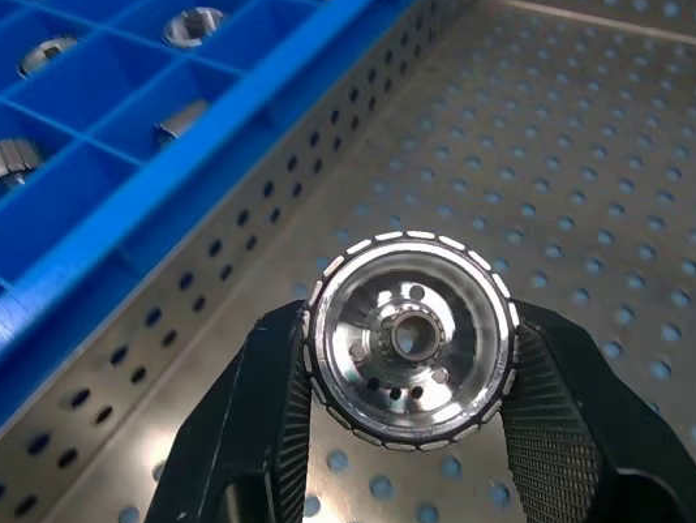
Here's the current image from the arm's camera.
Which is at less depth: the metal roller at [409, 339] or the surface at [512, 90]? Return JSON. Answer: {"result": "metal roller at [409, 339]"}
